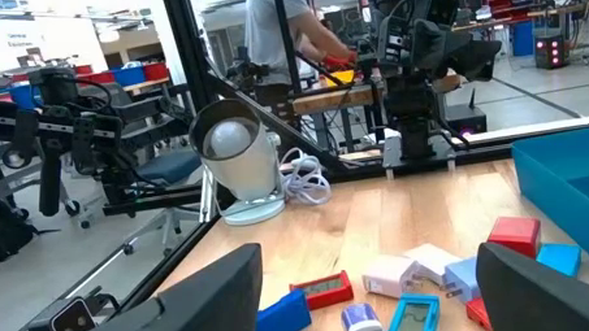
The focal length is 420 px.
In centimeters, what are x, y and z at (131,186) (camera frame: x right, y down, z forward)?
(-33.3, 4.5, 90.7)

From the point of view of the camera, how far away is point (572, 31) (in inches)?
192.34

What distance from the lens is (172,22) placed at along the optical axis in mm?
753

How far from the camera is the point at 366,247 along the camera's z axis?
1.683 feet

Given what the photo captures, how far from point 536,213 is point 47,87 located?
2.700 ft

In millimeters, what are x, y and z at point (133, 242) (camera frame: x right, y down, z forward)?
(-1151, 557, 3135)

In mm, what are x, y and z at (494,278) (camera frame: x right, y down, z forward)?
(46, 26, 92)

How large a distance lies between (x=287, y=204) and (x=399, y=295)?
13.77 inches

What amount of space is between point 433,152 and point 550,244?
36.3 centimetres

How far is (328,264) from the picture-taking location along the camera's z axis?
19.52 inches

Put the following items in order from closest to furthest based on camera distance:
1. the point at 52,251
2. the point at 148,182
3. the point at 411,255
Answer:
the point at 411,255
the point at 148,182
the point at 52,251

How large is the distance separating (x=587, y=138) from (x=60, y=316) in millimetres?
658

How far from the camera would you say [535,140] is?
55.1 cm

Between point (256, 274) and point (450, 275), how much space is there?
1.107ft

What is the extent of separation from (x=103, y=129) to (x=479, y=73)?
2.189 feet

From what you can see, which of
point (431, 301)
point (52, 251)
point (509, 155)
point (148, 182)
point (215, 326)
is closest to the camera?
point (215, 326)

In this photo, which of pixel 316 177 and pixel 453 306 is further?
pixel 316 177

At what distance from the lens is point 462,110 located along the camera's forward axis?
269.6cm

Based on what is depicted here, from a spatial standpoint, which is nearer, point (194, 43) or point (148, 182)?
point (194, 43)

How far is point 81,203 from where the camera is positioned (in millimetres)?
4122

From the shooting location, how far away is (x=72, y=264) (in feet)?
9.895

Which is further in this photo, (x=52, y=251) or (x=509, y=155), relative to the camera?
(x=52, y=251)

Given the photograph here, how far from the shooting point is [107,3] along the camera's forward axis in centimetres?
494.8
